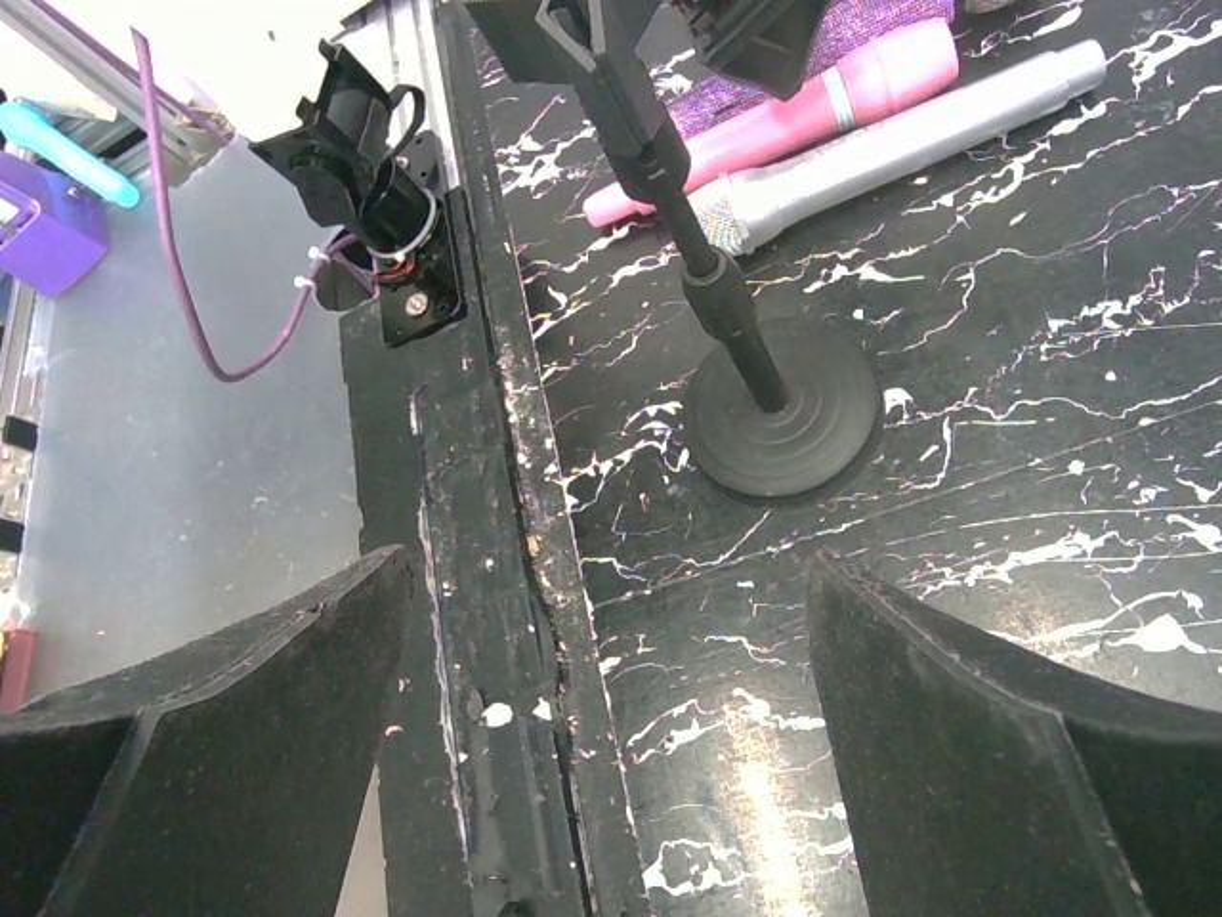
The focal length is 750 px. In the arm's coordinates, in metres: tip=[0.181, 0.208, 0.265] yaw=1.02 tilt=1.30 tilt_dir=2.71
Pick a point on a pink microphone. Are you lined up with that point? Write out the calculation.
Pink microphone: at (909, 62)
Spot straight below the gripper: (810, 697)
Offset right in the image: about 0.097 m
Offset up in the image: about 0.331 m
Image right, in the arm's axes = (cos(yaw), sin(yaw)) = (cos(1.02), sin(1.02)) = (0.523, 0.852)
Image up, in the arm's axes = (-sin(yaw), cos(yaw)) = (-0.852, 0.523)
Move = offset right * image right + offset up * image up = 0.097 * (0.523, 0.852) + 0.331 * (-0.852, 0.523) = (-0.231, 0.256) m
Goal = tip + move = (0.181, 0.208) + (-0.231, 0.256) = (-0.050, 0.464) m
Distance to move = sqrt((-0.231)^2 + 0.256^2) = 0.345 m
Lined up (within 0.02 m)? 0.345 >= 0.02, so no
